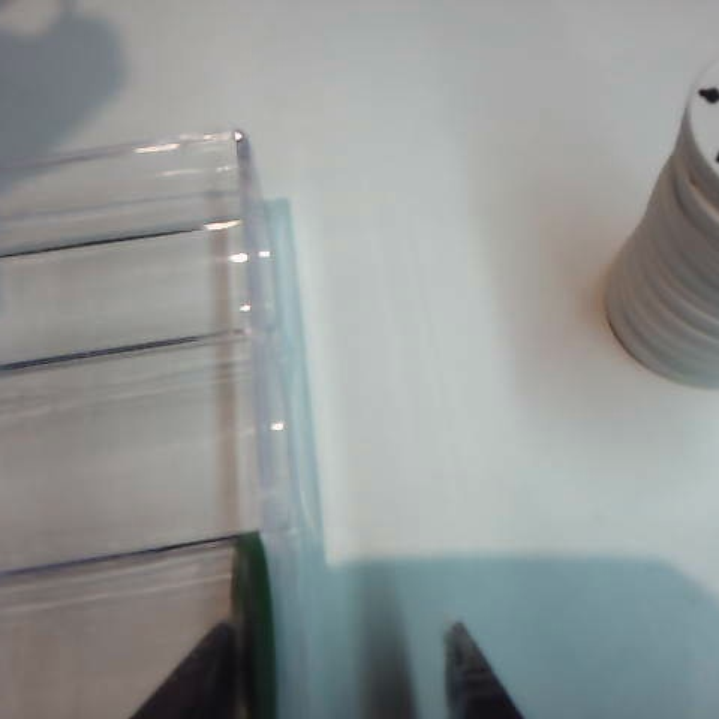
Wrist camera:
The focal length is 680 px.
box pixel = (96, 375)
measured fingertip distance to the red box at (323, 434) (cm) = No red box in this image.
